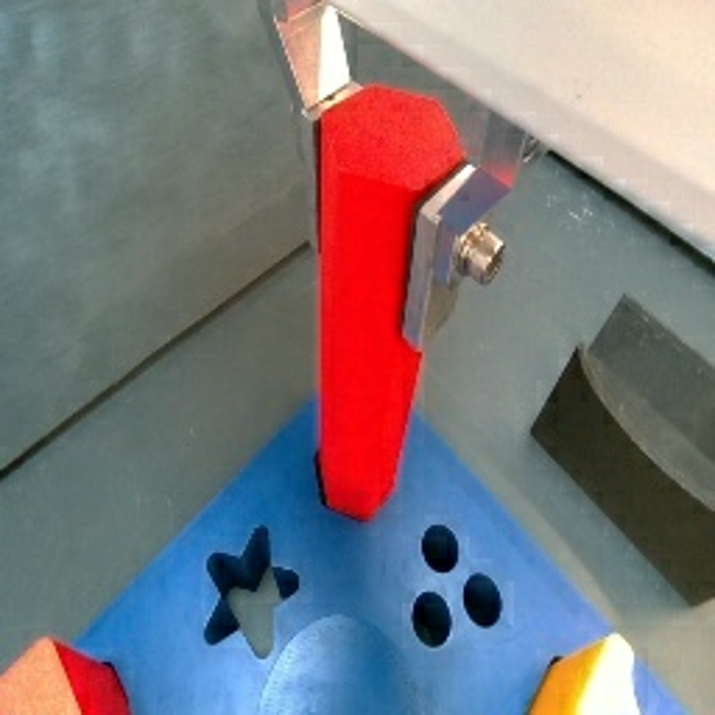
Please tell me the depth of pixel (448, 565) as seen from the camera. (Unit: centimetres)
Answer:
Around 23.7cm.
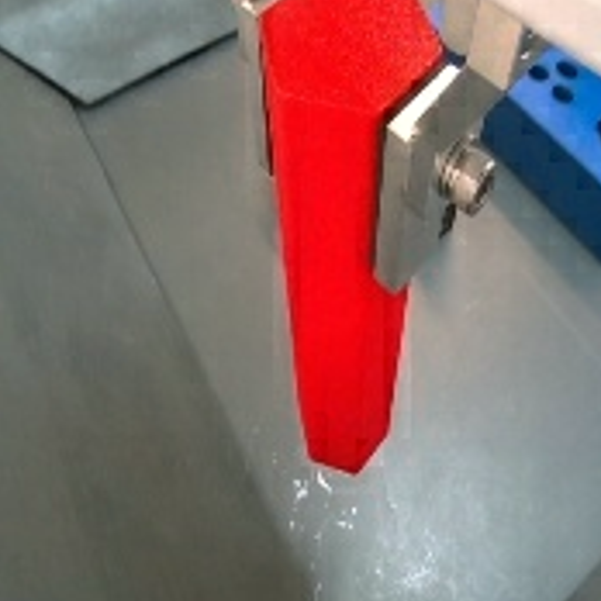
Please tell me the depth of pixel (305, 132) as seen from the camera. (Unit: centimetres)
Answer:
Around 11.1cm.
